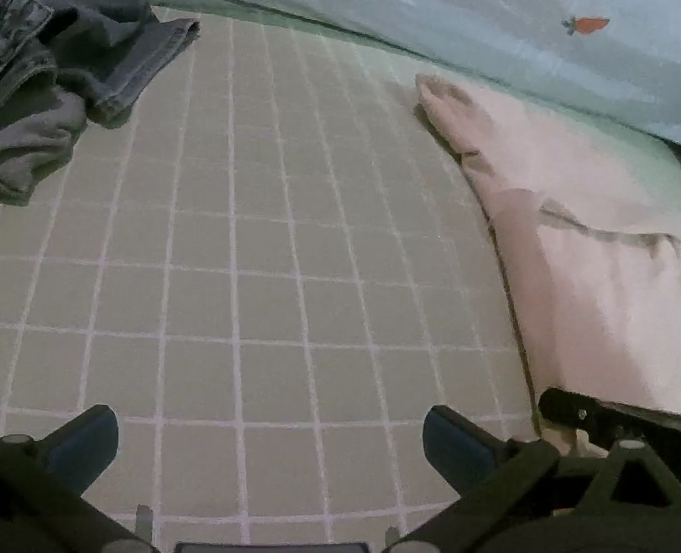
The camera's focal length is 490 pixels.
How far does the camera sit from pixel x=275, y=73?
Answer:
Roughly 447 mm.
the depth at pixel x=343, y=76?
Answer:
Pixel x=343, y=76 sits about 486 mm away.
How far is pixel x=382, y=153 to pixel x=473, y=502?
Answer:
Just about 363 mm.
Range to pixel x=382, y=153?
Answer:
Approximately 409 mm.
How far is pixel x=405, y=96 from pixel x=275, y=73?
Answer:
I'd say 143 mm.
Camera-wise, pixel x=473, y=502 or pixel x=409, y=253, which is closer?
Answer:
The nearer one is pixel x=473, y=502.
